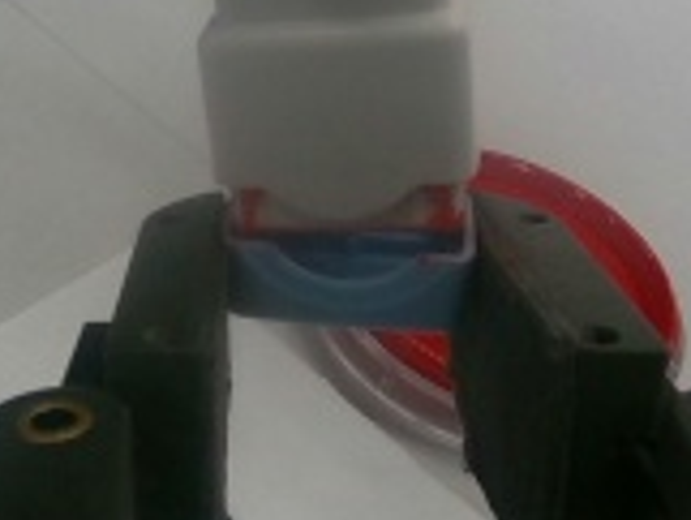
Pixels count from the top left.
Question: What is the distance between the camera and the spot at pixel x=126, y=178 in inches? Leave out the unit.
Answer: 8.3

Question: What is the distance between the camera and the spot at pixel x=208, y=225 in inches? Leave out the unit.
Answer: 3.7

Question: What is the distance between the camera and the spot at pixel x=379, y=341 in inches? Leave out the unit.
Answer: 7.0

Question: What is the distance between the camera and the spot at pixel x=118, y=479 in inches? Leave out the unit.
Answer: 2.4

